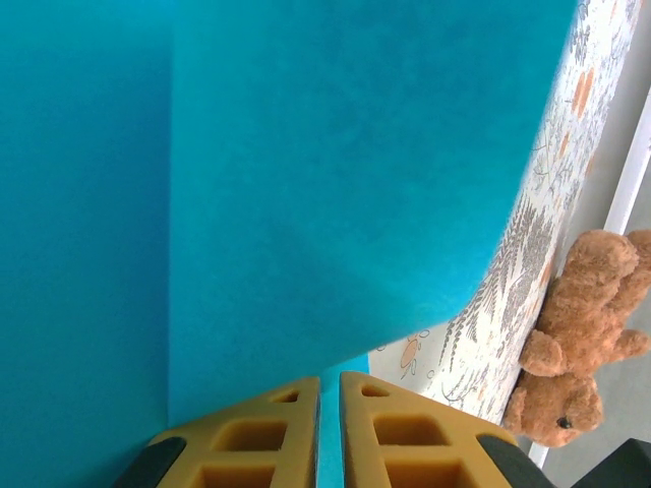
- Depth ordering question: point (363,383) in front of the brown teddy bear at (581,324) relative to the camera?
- Yes.
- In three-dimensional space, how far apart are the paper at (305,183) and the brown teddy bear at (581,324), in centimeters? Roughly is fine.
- ~55 cm.
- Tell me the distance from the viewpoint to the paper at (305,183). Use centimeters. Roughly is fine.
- ~6 cm.
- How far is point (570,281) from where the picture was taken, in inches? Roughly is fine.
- ~19 in.
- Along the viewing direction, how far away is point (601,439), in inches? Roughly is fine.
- ~25 in.
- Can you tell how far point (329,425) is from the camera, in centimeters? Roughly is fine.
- ~9 cm.
